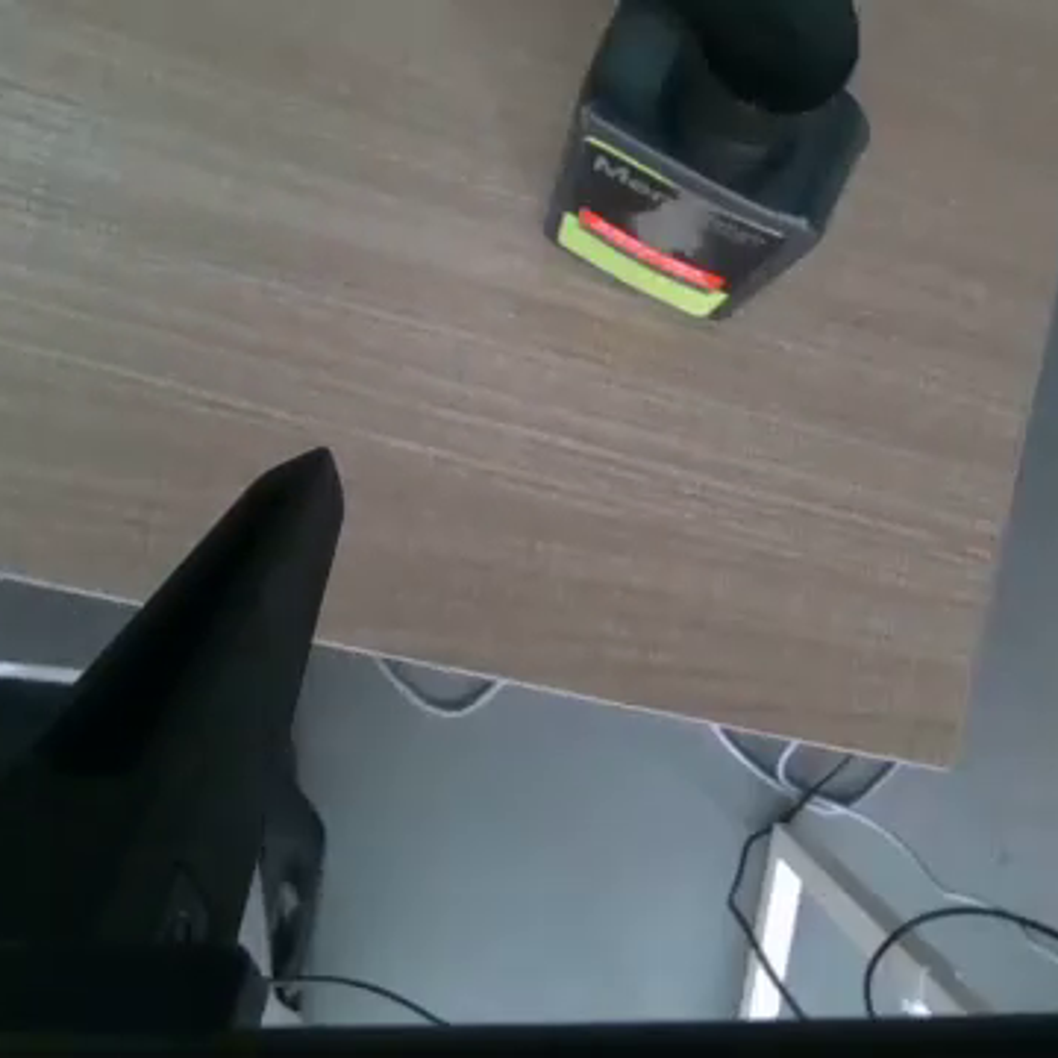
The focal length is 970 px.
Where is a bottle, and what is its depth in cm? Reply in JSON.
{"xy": [718, 121], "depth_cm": 19.6}
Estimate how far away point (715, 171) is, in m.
0.209
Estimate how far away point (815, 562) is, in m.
0.311
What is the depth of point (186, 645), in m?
0.088
